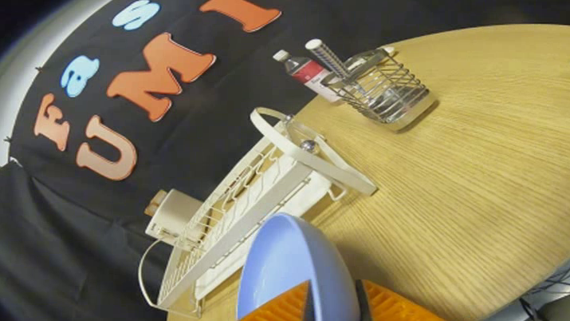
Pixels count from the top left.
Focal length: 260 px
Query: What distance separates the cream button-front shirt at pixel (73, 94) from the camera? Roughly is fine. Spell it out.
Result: not in frame
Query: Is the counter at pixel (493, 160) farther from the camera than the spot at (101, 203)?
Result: no
